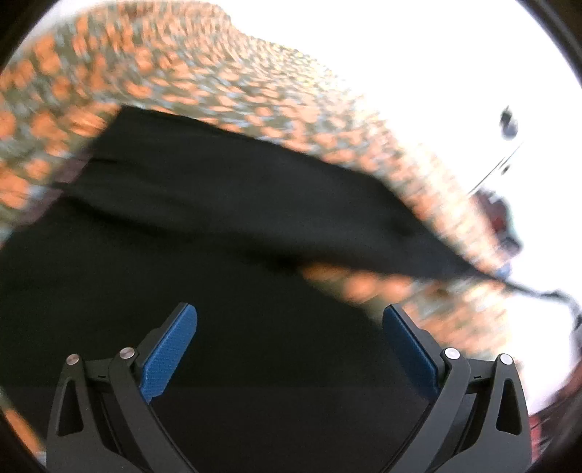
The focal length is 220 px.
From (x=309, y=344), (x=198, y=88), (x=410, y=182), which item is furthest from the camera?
(x=410, y=182)

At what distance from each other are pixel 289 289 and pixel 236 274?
44mm

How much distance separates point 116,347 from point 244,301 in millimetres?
98

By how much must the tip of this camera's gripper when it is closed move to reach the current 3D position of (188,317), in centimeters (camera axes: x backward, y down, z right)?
(3.6, 0.2, -4.7)

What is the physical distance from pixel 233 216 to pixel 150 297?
3.77 inches

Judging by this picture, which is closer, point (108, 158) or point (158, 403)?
point (158, 403)

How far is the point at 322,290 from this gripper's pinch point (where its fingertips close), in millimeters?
70

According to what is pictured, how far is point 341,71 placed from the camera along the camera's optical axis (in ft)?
4.131

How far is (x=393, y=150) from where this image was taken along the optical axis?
570mm

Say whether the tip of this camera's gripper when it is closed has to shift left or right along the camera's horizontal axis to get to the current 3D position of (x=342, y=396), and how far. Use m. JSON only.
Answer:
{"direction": "right", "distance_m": 0.043}

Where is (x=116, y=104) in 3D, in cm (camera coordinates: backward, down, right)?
(-22.3, -21.2, -26.6)

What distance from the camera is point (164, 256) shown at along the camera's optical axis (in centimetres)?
14.5

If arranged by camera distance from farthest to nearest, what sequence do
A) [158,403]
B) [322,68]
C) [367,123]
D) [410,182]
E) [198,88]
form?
[322,68]
[367,123]
[410,182]
[198,88]
[158,403]

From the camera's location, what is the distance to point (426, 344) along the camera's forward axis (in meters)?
0.066

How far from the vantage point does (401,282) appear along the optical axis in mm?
253

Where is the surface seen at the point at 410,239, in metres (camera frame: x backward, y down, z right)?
(-0.314, -0.001, 0.195)

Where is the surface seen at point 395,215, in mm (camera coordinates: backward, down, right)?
(-335, -42, 179)

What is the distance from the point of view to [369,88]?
132.6 cm

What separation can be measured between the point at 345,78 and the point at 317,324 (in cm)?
155.2

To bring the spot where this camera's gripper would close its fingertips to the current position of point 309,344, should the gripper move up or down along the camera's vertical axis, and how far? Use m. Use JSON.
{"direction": "down", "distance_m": 0.043}

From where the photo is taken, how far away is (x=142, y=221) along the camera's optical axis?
0.493 feet

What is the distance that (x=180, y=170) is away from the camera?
201 millimetres

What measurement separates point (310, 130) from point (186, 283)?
37.4 cm

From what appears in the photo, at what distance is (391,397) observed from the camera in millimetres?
149

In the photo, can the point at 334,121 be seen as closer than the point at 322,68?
Yes

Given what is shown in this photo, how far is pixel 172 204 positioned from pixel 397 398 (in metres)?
0.265

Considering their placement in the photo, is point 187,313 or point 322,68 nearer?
point 187,313
